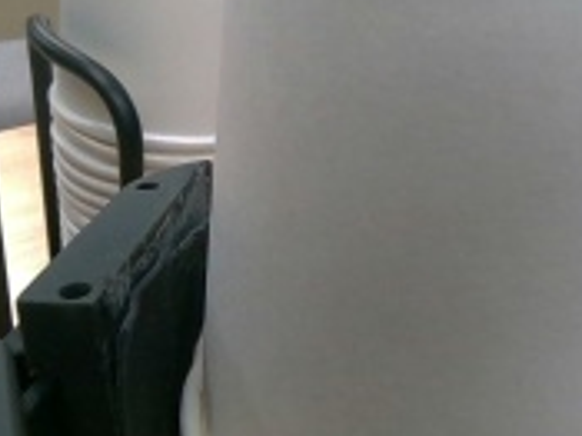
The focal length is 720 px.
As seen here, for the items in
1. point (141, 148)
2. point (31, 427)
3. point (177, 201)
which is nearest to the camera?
point (31, 427)

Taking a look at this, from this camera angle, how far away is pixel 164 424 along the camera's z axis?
87 mm

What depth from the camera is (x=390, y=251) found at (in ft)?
0.186

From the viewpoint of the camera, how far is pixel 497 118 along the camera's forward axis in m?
0.051

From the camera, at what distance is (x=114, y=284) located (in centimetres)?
7.5

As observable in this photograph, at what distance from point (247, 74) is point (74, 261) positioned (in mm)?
29

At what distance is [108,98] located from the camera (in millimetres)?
190

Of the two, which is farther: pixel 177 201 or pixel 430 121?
pixel 177 201

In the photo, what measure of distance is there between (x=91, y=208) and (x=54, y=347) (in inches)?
6.13

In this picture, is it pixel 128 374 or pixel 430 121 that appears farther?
pixel 128 374

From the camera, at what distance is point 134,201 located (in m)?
0.093

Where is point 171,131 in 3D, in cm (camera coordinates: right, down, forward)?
(-3.2, -2.4, 20.5)

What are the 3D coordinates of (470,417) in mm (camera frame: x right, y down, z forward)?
(15, 16, 58)

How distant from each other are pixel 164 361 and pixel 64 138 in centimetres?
15.2

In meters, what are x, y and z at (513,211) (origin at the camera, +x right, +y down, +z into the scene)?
(0.017, 0.000, 0.052)

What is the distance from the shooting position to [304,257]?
6.2 centimetres

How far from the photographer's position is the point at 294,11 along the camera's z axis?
0.191ft

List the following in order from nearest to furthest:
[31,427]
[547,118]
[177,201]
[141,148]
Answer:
[547,118]
[31,427]
[177,201]
[141,148]

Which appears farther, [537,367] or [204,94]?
[204,94]

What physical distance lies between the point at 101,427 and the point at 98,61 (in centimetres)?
14.5

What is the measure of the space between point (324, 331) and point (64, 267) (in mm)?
31

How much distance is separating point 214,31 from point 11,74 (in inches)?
80.45

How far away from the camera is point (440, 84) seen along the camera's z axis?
5.2 cm
